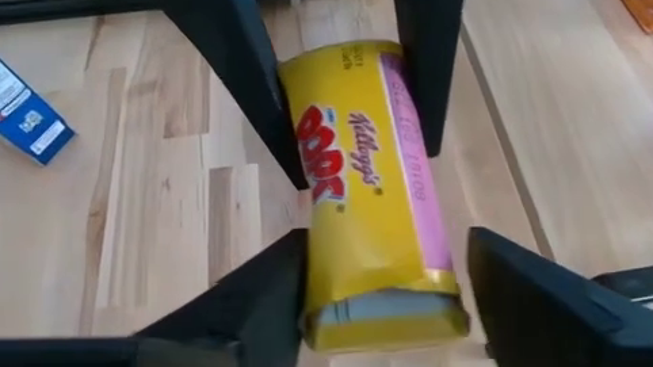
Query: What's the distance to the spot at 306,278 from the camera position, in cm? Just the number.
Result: 9.9
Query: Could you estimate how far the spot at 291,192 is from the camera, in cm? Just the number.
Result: 39.4
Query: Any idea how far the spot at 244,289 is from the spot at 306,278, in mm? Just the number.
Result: 26
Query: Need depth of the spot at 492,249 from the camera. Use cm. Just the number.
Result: 8.9
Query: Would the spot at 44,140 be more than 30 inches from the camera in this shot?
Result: no
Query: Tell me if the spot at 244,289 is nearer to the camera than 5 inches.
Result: yes
